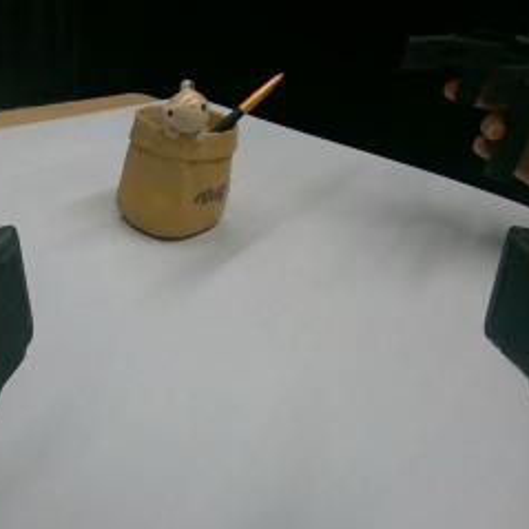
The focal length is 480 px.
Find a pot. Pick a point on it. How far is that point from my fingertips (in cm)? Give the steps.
Where the fingertips would meet: pixel (266, 272), depth ~ 11.2 cm
Pot: pixel (180, 182), depth ~ 32.6 cm
Ahead = object depth - fingertip depth = 32.6 - 11.2 = 21.4 cm
Right of the fingertips ~ -3.9 cm
Down from the fingertips ~ -5.7 cm
Total distance = sqrt(ahead**2 + right**2 + down**2) = sqrt(21.4**2 + (-3.9)**2 + (-5.7)**2) = 22.5 cm
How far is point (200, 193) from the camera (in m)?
0.34
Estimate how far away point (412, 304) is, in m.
0.33
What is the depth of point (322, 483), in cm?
20.0
